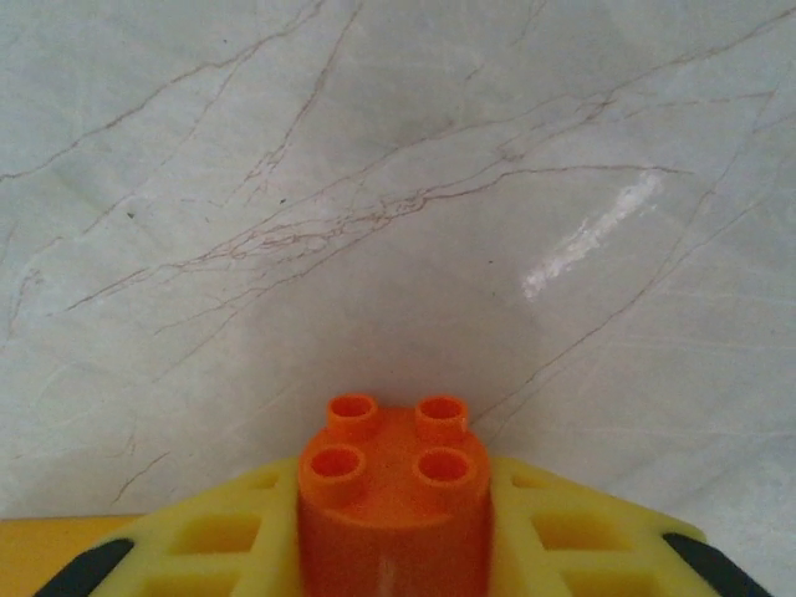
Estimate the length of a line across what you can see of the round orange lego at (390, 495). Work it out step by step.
True size ≈ 2.8 cm
Endpoints: (300, 495), (488, 495)
Apparent size = 488 - 300 = 188 px
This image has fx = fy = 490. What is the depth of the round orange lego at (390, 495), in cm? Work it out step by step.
Depth = focal length * true size / apparent size = 490 * 2.8 / 188 = 7.3 cm
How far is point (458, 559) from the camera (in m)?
0.073
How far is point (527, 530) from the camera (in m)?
0.064
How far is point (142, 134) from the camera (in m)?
0.079
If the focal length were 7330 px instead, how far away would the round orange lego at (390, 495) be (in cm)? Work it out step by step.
Depth = focal length * true size / apparent size = 7330 * 2.8 / 188 = 109.2 cm
